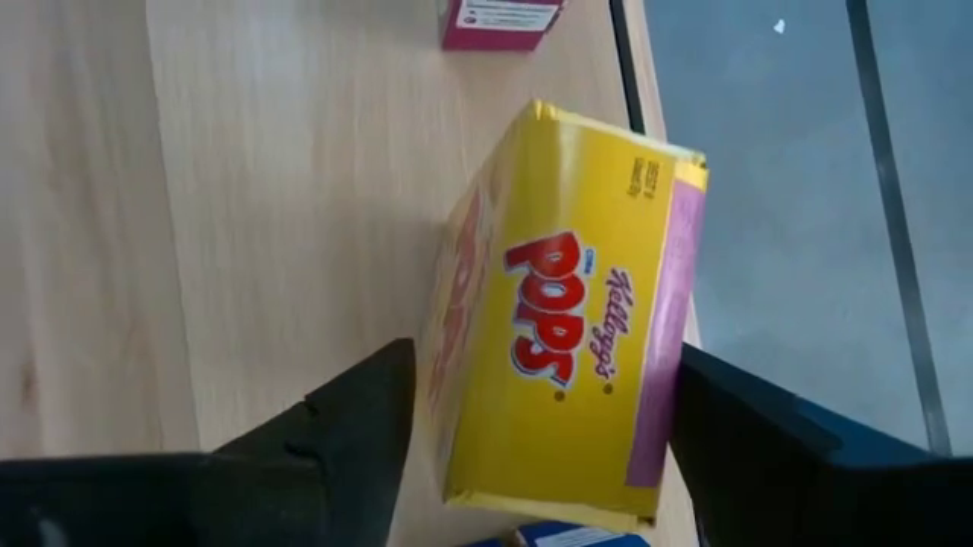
[request] In the wrist camera, up or down from the end effector centerline, how far is the box located at <552, 339>?
[reply] 18 mm up relative to the gripper axis.
